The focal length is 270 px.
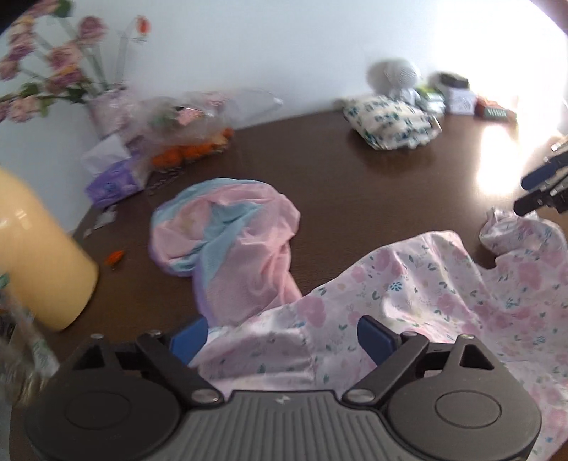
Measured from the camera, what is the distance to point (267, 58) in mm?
489

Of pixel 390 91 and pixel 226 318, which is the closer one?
pixel 226 318

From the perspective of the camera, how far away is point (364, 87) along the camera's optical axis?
0.54m

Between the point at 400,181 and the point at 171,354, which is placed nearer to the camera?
the point at 171,354

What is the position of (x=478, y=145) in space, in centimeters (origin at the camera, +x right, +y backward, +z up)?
(38.3, -38.5, 21.6)

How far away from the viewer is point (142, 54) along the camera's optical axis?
43.2 centimetres

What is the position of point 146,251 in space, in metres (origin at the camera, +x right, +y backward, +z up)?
(-0.209, -0.364, 0.004)

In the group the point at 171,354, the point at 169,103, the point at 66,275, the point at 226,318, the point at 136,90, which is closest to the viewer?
the point at 171,354

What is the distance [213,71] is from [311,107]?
10.19 inches

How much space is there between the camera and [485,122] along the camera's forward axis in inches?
17.68

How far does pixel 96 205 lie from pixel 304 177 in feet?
1.59

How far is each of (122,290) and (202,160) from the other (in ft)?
1.09

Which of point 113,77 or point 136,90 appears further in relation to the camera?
point 136,90

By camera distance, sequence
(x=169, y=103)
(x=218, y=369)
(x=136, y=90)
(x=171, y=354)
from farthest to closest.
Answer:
(x=136, y=90) > (x=169, y=103) > (x=218, y=369) > (x=171, y=354)

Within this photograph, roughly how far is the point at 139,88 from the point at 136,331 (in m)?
0.59

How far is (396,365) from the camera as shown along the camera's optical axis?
0.07m

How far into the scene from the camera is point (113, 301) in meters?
0.31

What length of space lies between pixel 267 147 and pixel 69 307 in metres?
0.46

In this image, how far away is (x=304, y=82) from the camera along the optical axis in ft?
1.76

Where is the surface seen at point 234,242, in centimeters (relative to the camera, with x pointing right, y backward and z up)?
(-5.6, -29.7, 1.4)

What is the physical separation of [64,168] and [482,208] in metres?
1.07

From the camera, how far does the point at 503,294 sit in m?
0.18

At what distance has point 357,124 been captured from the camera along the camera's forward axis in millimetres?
416
